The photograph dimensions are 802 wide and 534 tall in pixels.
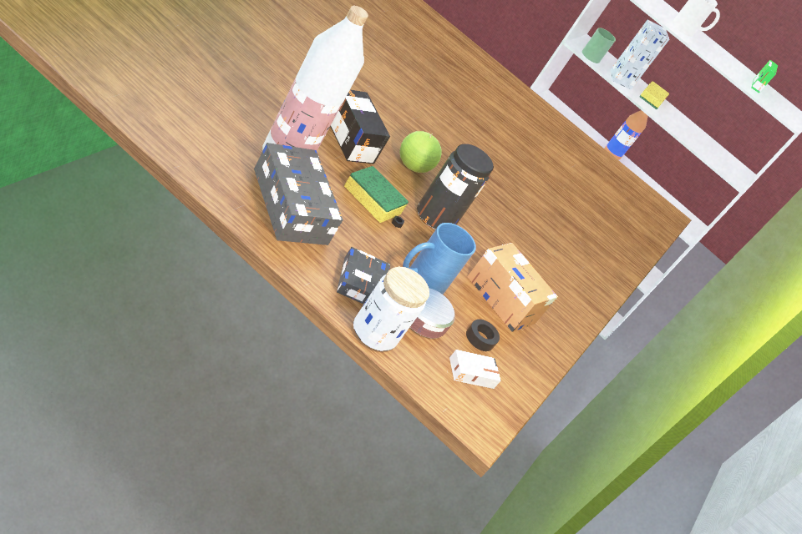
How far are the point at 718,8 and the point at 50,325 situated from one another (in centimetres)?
276.7

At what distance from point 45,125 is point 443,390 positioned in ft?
4.875

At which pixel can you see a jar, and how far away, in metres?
(391, 309), 1.393 metres

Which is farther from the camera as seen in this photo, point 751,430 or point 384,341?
point 751,430

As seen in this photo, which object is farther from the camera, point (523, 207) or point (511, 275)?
point (523, 207)

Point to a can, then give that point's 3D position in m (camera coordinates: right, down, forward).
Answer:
(434, 316), at (0.054, 0.079, 1.517)

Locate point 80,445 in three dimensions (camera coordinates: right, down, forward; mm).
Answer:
(-698, 390, 2079)

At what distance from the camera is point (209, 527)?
2.087 meters

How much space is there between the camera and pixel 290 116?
1590 mm

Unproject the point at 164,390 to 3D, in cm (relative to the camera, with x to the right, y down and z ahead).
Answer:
(-56.4, 29.6, 228.0)

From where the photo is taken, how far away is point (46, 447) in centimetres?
203.9

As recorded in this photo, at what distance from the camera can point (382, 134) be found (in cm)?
174.1

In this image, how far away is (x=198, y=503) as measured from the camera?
2.115 meters

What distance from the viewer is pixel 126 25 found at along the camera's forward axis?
173.3cm

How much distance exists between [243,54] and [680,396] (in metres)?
1.047

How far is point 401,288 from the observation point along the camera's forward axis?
1.392m

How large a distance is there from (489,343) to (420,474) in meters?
1.003

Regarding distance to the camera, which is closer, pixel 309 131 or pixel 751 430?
pixel 309 131

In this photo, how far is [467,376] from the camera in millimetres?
1485
